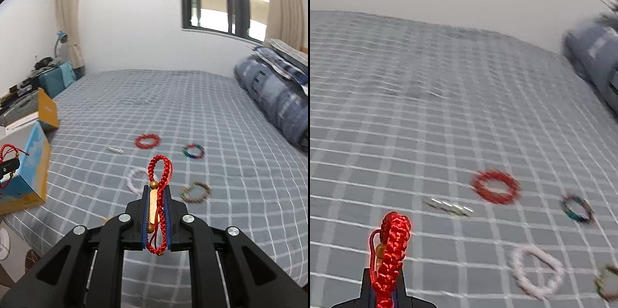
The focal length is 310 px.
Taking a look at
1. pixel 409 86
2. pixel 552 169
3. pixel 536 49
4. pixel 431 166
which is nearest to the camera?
pixel 431 166

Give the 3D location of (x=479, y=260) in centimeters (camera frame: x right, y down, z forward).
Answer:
(2.1, 11.8, 33.8)

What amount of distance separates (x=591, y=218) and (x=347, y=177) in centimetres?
38.4

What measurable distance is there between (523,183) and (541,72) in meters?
0.70

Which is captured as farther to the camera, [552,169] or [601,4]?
[601,4]

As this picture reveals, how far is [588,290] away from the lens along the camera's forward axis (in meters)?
0.35

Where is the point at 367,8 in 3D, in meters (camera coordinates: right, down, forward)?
(-0.344, -0.601, 1.114)

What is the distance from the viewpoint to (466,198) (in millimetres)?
427

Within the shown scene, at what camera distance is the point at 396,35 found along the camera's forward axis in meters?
1.03

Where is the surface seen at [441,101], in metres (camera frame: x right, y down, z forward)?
(-0.049, -0.121, 0.712)

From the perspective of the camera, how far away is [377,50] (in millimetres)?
913

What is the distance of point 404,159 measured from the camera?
469 mm

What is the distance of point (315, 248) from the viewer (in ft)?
0.93

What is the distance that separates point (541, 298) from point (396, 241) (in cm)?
26.9

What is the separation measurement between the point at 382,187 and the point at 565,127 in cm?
56.9

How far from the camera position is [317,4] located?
3.498 feet

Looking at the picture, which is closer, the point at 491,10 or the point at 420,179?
the point at 420,179

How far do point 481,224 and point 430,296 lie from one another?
0.13 meters

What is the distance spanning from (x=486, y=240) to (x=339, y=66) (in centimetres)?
63.0

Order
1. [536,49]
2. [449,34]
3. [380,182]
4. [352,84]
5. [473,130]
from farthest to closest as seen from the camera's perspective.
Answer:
1. [536,49]
2. [449,34]
3. [352,84]
4. [473,130]
5. [380,182]

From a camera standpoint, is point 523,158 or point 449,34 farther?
point 449,34

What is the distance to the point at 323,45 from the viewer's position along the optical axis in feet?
2.85

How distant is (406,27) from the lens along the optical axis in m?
1.10
